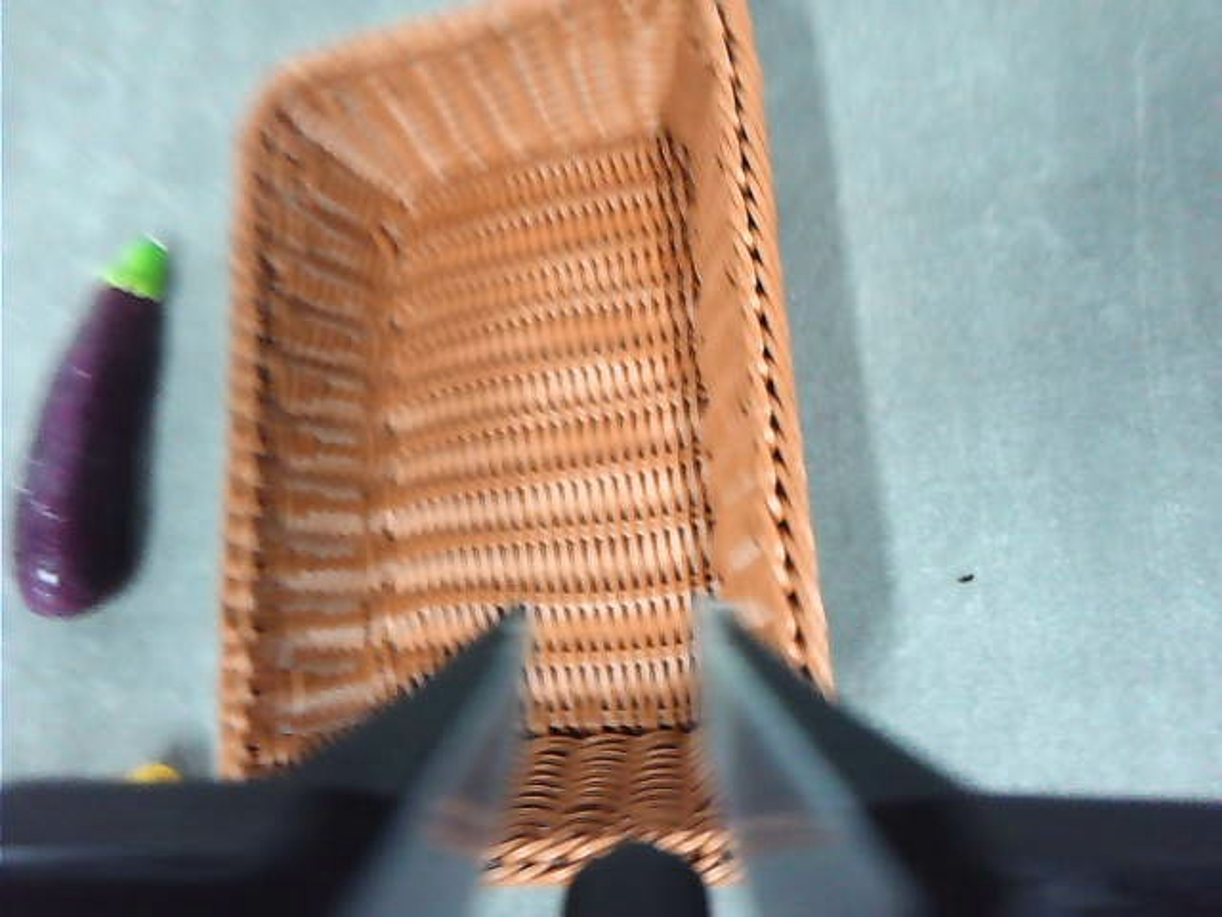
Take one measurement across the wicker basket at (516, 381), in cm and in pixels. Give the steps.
Actual size ≈ 18.8 cm
Edge pixels: (231, 441), (799, 441)
Size in the image = 799 - 231 = 568 px
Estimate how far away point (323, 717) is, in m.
0.290
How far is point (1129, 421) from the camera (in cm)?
28.6
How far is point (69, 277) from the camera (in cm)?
40.6
